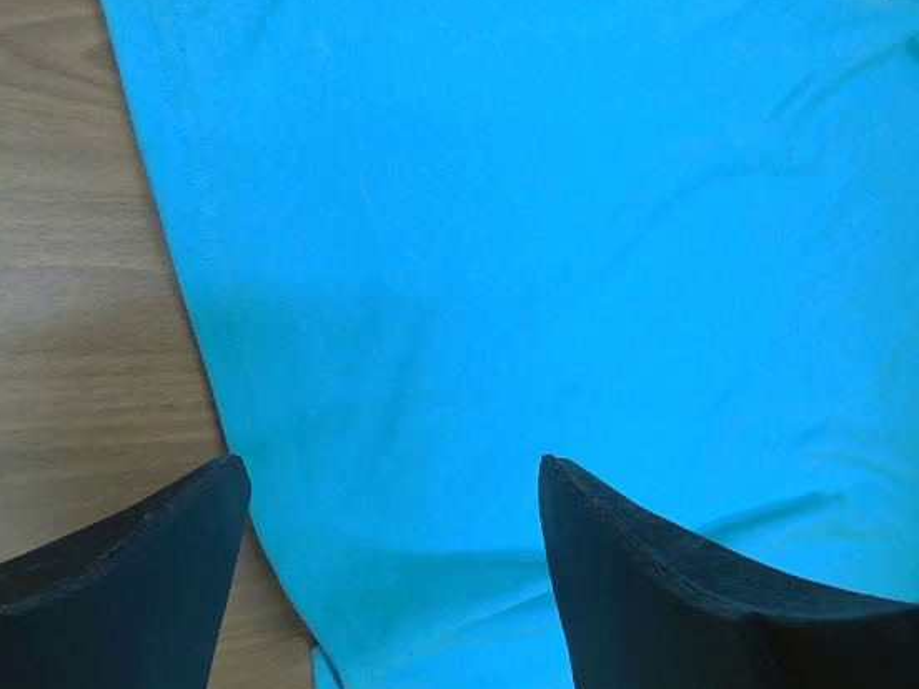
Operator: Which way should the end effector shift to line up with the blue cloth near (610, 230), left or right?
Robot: Right, that's it.
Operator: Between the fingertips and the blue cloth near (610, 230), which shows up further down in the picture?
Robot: The fingertips are further down in the picture.
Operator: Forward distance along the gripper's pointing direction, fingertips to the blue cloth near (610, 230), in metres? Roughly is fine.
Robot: Estimated 0.16 m.
